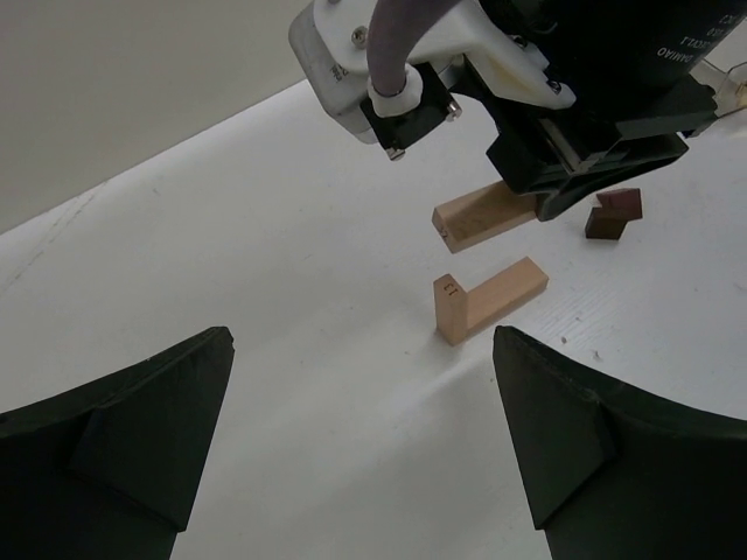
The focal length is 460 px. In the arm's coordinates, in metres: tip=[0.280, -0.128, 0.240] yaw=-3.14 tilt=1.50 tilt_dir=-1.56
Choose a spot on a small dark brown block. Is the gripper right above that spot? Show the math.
Small dark brown block: at (608, 222)
Spot straight below the gripper: (415, 483)
Offset right in the image ~ 0.186 m
Offset up in the image ~ 0.207 m
Image right, in the arm's axes = (cos(yaw), sin(yaw)) = (cos(-3.14), sin(-3.14)) = (-1.000, -0.002)
Image up, in the arm's axes = (-sin(yaw), cos(yaw)) = (0.002, -1.000)
Move = offset right * image right + offset up * image up = 0.186 * (-1.000, -0.002) + 0.207 * (0.002, -1.000) = (-0.186, -0.207) m
New position = tip + move = (0.280, -0.128) + (-0.186, -0.207) = (0.094, -0.335) m
Length of the move = sqrt((-0.186)**2 + (-0.207)**2) = 0.278 m
Lined up (within 0.02 m)? 0.278 >= 0.02, so no
